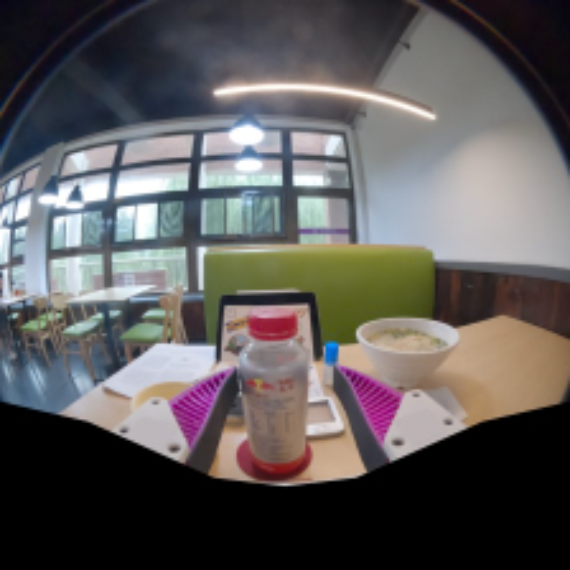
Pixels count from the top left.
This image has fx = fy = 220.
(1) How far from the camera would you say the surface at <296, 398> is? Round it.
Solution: 14 centimetres
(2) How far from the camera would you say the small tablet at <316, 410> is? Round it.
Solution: 29 centimetres
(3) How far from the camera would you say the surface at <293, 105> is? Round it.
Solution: 238 centimetres
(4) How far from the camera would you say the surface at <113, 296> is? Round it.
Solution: 159 centimetres
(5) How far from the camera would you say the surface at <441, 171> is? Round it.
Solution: 112 centimetres
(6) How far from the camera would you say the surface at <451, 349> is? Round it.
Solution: 26 centimetres
